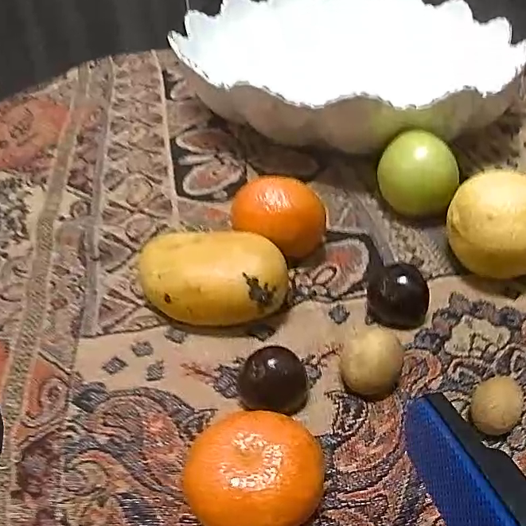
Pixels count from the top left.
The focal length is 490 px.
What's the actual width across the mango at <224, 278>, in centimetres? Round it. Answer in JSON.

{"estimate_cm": 4}

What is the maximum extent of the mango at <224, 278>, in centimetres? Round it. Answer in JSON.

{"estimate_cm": 7}

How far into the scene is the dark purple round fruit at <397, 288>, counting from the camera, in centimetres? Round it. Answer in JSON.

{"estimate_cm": 20}

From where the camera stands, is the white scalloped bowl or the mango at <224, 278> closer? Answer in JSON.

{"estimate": "mango"}

